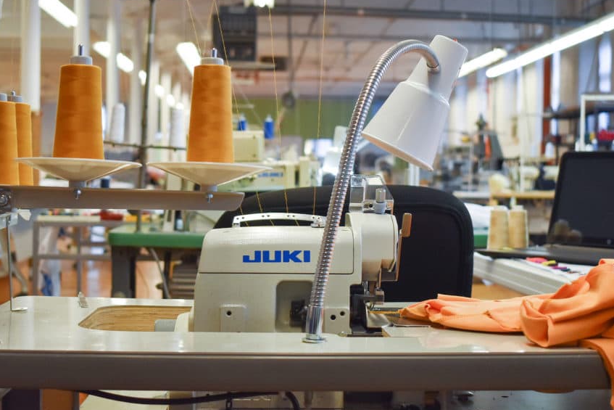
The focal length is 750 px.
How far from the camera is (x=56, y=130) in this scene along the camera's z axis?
1299mm

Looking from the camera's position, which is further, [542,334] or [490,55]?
[490,55]

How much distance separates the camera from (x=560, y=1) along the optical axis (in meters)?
11.5

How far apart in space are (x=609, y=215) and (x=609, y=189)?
91mm

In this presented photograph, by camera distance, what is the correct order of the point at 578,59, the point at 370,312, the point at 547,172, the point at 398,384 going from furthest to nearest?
the point at 578,59 → the point at 547,172 → the point at 370,312 → the point at 398,384

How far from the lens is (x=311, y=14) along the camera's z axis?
1034 cm

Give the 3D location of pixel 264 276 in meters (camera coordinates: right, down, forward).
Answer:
(-0.07, 0.12, 1.27)

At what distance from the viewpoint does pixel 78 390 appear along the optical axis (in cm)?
113

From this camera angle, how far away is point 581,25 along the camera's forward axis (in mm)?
10652

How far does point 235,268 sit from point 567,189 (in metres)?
1.73

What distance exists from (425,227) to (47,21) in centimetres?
1059

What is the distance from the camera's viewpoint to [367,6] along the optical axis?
11782 mm

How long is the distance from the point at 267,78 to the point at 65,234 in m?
10.4

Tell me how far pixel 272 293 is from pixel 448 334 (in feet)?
1.01

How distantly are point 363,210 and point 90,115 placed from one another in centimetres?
54

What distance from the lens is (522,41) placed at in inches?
499

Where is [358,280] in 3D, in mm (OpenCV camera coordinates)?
(90, 132, 1301)

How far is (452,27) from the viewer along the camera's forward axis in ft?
44.1

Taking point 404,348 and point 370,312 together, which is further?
point 370,312

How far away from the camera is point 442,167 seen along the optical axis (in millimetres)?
11978

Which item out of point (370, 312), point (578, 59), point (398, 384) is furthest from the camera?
point (578, 59)

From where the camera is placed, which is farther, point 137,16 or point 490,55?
point 137,16

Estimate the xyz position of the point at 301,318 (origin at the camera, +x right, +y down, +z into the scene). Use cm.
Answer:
(-1, 20, 131)
